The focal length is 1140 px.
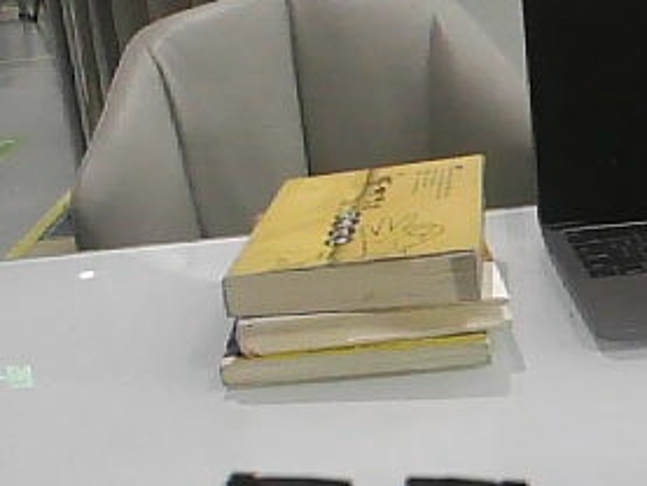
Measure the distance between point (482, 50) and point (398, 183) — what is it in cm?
42.6

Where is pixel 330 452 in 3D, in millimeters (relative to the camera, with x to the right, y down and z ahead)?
(3, 103, 560)

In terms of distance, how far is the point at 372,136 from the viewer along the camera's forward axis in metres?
1.19

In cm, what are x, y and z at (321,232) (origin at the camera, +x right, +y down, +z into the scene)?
(-0.1, -0.6, 69.3)

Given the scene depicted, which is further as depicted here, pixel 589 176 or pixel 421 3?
pixel 421 3

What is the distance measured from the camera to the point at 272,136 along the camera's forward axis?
3.921 feet

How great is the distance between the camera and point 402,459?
54.5 centimetres

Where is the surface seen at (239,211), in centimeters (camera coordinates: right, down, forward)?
(-8.6, -3.2, 118.4)

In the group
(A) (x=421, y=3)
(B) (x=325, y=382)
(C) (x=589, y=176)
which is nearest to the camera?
(B) (x=325, y=382)

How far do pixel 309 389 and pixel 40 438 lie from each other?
0.15 metres

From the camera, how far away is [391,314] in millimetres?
637

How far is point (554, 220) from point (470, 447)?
31.8 centimetres

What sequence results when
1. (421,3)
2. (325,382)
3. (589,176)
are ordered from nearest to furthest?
(325,382), (589,176), (421,3)

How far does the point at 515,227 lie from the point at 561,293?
0.15m

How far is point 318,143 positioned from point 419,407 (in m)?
0.65

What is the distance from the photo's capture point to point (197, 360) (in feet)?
2.28

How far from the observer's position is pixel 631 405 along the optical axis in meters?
0.57

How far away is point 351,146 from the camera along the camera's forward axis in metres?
1.20

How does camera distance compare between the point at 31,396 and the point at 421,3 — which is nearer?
the point at 31,396

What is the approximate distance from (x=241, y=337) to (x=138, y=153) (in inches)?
20.16

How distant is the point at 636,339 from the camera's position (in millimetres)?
636

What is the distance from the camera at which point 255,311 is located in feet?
2.11
